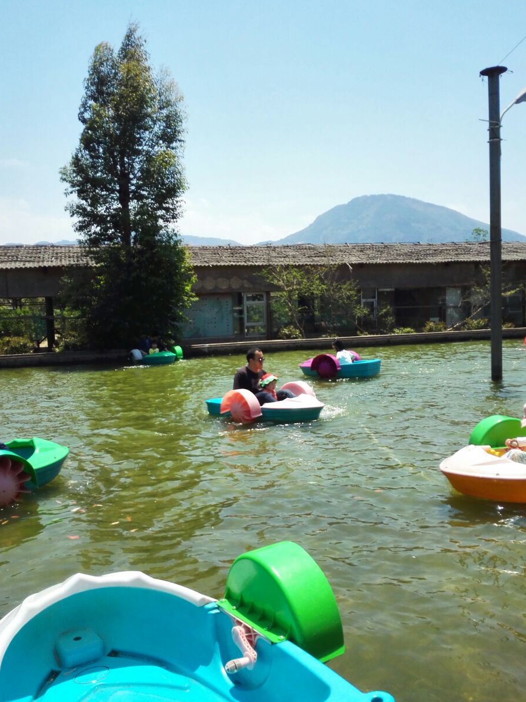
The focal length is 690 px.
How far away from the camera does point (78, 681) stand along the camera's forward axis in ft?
11.4

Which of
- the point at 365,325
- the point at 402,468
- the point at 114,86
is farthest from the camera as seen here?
the point at 365,325

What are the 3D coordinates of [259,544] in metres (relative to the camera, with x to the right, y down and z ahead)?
(-0.03, 1.61, 5.69)

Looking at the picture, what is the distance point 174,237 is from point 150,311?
297cm

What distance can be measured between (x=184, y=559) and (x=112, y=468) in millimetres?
3323

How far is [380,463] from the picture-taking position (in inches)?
323

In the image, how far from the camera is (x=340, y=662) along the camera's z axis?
12.9 feet

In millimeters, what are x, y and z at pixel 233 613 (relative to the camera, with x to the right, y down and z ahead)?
(-154, 1376, 3590)

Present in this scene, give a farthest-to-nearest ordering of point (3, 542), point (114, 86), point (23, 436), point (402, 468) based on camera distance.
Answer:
point (114, 86)
point (23, 436)
point (402, 468)
point (3, 542)

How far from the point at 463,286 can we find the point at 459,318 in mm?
1547

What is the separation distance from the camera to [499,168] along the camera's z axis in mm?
13873

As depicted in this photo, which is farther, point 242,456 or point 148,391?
point 148,391

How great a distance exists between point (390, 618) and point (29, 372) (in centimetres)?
1848

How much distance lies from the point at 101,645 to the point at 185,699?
580 millimetres

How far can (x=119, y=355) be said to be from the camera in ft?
77.5

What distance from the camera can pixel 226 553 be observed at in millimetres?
5537

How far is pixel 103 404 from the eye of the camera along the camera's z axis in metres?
14.0

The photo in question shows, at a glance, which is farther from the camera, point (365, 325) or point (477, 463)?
point (365, 325)

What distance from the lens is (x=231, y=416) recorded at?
10.9 metres

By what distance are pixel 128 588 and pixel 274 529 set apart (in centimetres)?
245

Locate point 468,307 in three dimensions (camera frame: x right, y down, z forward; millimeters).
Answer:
(9279, -1946, 31011)

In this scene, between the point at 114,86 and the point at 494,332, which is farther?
the point at 114,86

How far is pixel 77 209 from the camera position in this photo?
82.1 feet
